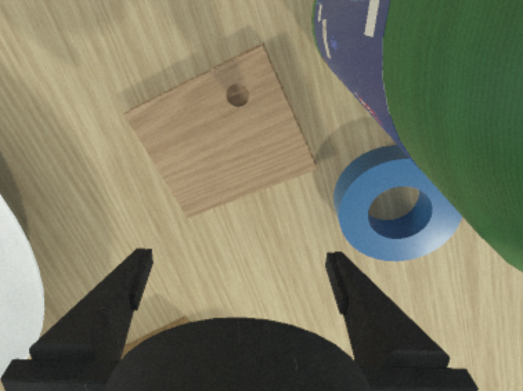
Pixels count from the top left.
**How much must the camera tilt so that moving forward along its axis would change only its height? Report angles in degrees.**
29

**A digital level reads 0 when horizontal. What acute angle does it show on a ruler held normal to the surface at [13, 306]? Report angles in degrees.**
63

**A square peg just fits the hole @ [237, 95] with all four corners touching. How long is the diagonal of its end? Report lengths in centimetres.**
1.2

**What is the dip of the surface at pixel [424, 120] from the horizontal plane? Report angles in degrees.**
90

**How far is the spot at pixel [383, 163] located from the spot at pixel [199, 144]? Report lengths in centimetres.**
9.4

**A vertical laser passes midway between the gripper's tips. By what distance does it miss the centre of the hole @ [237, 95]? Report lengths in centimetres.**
5.1

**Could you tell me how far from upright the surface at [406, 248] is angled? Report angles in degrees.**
90

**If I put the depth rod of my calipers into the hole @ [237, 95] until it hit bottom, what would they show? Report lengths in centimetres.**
0.5

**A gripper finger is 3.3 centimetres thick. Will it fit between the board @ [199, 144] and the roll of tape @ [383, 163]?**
no

